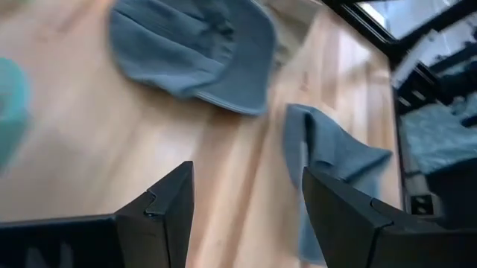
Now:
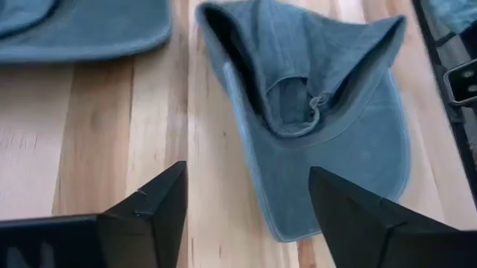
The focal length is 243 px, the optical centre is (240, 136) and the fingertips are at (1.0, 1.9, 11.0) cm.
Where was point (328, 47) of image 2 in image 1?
[345, 151]
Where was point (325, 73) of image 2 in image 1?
[340, 166]
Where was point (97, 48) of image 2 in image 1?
[233, 104]
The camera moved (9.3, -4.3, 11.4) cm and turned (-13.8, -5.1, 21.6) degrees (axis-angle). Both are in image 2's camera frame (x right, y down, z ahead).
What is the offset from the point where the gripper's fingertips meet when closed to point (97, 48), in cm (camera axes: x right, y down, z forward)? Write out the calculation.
Match in image 1: (233, 104)
Lens distortion: small
Corrected for the turn = (233, 104) rotated by (13.8, 5.1, -21.6) degrees = (231, 44)
Shift in x = 231 − 97 = 134 px
Pixels from centre = 231 − 240 = -9 px
Depth = (focal length × move right − pixels from centre × move ahead) ÷ shift = (243 × 9.3 − (-9) × 11.4) ÷ 134 = (2259.9 − (-102.6)) ÷ 134 = 2362.5 ÷ 134 = 17.6 cm
Right of the camera ≈ -10.5 cm
Down from the camera ≈ -6.5 cm
From the fingertips = (right, down, depth) − fingertips = (-10.5, -6.5, 17.6) − (1.0, 1.9, 11.0) = (-11.5, -8.4, 6.6) cm
Would the fingertips close on that exact spot? no
